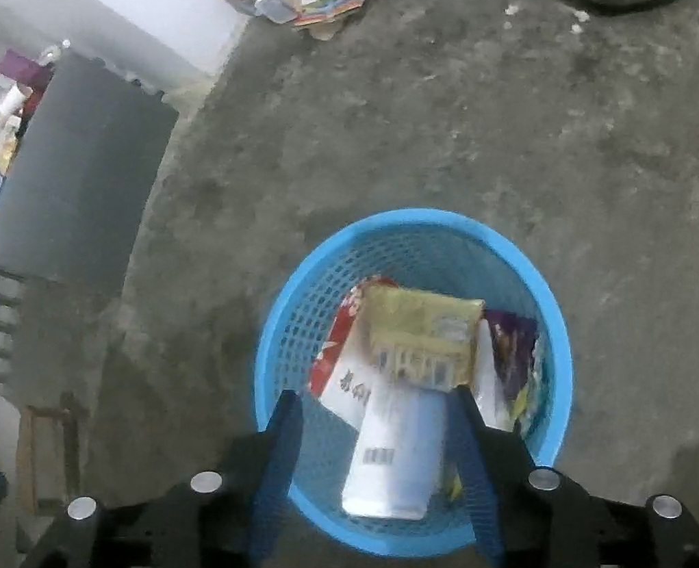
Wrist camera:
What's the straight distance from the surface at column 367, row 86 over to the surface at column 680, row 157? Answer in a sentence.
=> I get 20 inches.
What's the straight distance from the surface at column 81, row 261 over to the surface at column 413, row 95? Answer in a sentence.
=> I get 33 inches.
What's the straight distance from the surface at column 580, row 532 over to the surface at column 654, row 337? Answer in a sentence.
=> I get 16 inches.
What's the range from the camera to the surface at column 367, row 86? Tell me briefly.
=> Roughly 27 inches from the viewpoint.
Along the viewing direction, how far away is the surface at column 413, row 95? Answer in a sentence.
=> That's 24 inches.
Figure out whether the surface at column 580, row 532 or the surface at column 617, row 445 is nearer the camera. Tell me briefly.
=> the surface at column 580, row 532
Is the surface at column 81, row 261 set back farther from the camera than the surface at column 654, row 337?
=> yes
